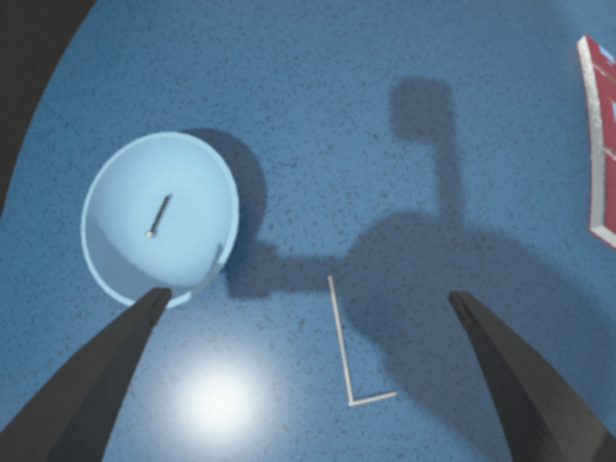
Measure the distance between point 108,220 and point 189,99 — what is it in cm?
9.7

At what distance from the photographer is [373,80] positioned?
0.642 feet

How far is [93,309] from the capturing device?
0.539 ft

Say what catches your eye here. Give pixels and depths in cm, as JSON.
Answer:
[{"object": "hex key", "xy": [344, 355], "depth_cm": 16.1}, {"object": "bolt", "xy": [157, 218], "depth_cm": 16.7}, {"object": "bowl", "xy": [177, 227], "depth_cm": 17.1}]

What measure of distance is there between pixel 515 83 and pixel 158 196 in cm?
28.5

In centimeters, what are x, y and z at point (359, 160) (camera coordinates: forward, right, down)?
(18.4, 3.1, -4.3)

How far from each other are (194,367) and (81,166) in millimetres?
160

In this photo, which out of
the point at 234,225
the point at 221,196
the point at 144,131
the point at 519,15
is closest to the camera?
the point at 234,225

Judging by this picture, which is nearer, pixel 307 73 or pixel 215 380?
pixel 215 380

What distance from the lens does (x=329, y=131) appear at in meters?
0.187

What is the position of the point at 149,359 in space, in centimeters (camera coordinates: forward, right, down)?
(16.0, -9.5, 7.7)

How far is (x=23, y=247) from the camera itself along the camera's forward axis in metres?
0.170

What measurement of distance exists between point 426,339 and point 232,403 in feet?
0.387

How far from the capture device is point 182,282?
15.8 centimetres

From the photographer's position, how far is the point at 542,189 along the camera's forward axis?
184 millimetres

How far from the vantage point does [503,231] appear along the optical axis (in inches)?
7.01

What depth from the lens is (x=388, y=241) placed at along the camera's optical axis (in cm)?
17.6

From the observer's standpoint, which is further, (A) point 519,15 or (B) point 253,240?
(A) point 519,15
